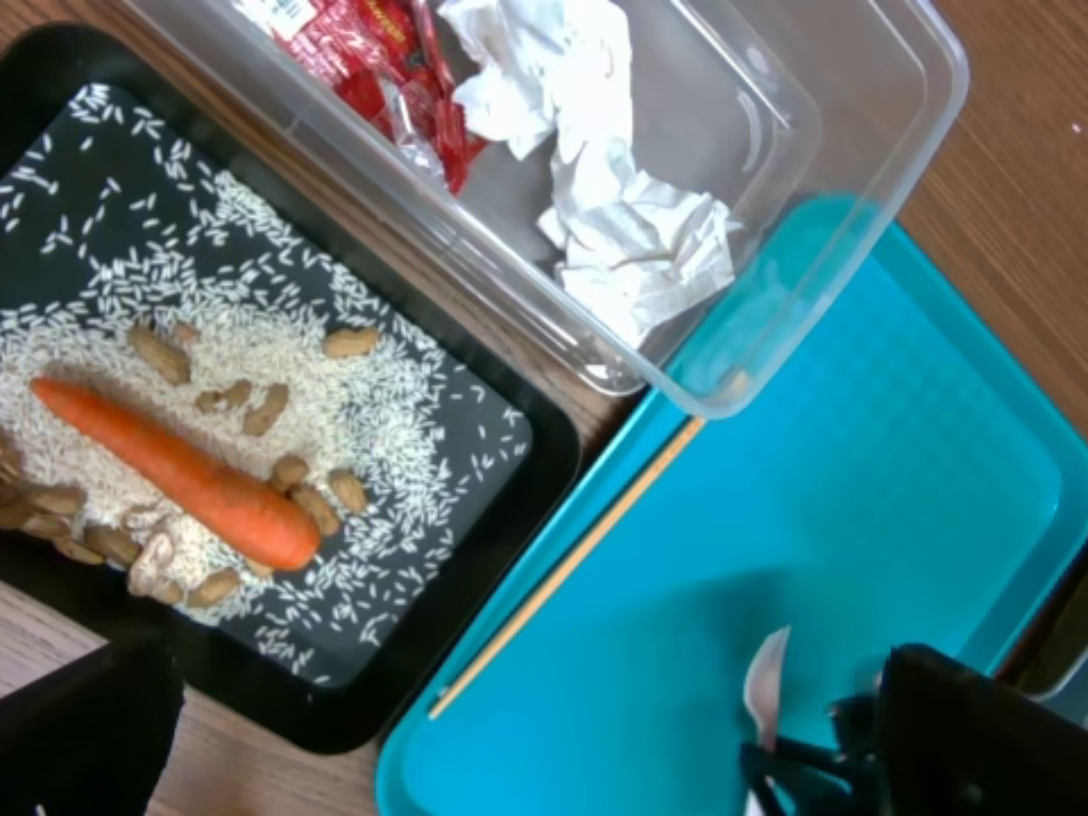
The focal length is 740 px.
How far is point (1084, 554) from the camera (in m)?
0.488
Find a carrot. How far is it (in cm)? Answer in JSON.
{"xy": [248, 513], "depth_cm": 30.7}
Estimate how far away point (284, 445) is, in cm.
32.9
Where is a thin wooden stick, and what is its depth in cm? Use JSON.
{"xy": [590, 540], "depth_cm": 38.1}
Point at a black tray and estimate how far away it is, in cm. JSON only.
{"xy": [62, 57], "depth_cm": 28.1}
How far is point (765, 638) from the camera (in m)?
0.423
